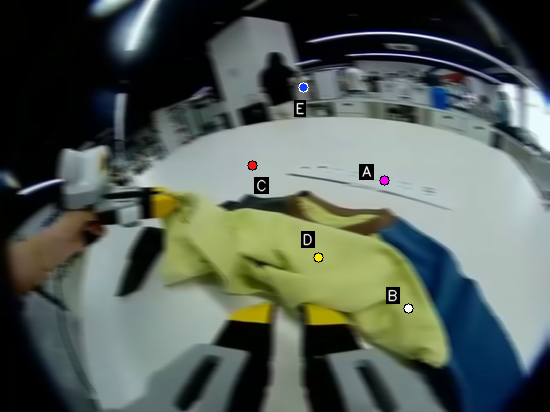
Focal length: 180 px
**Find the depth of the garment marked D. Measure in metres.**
0.132

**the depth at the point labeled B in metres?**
0.095

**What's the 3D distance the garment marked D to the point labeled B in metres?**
0.080

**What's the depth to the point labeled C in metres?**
0.441

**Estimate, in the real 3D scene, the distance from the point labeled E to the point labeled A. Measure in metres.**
2.330

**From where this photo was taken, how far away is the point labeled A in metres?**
0.266

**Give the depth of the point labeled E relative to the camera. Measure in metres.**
1.894

